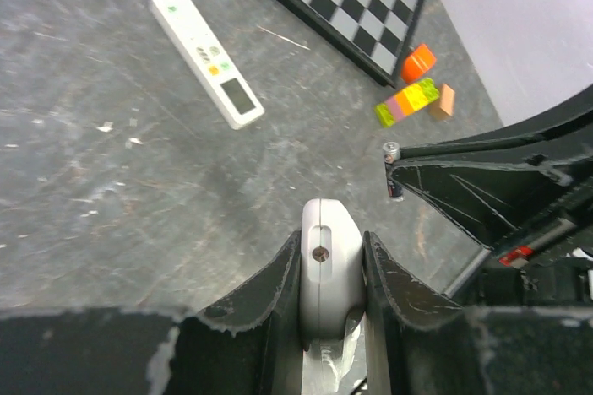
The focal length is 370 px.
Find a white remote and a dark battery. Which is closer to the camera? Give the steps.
White remote: at (177, 15), depth ≈ 35.7 cm
Dark battery: at (392, 148), depth ≈ 22.1 cm
Depths: 22.1 < 35.7
Answer: dark battery
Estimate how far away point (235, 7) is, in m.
0.417
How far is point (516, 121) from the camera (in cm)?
70.1
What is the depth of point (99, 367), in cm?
3.1
